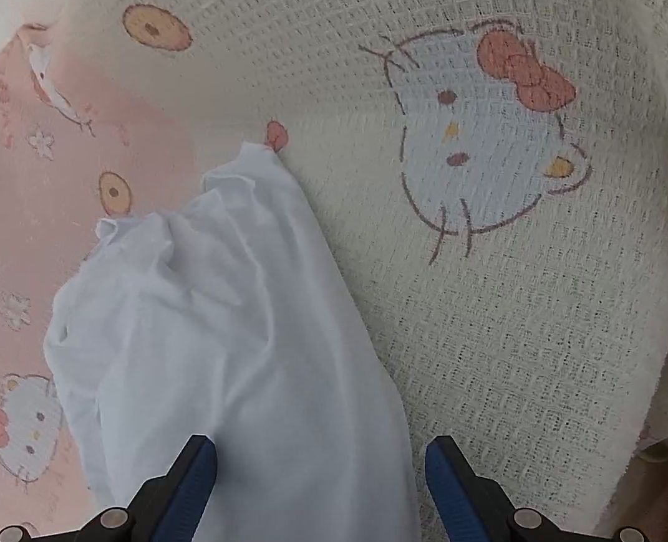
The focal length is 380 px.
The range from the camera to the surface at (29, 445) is 406 mm.
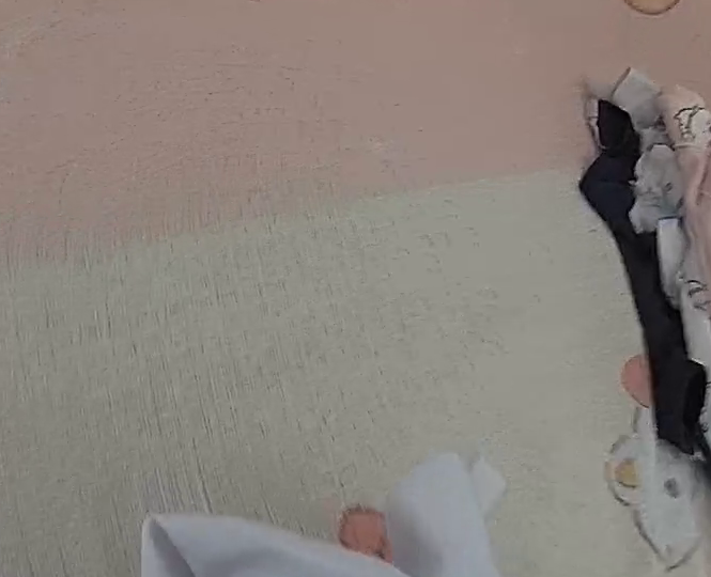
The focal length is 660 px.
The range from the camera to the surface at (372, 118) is 317 mm.
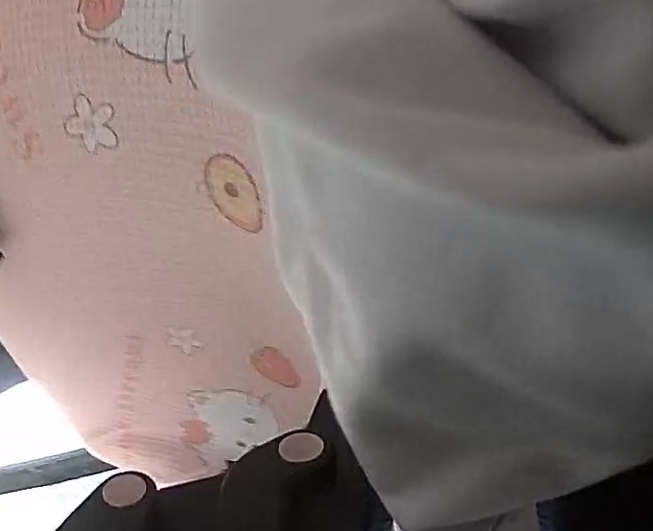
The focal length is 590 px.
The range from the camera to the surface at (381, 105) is 57 mm.
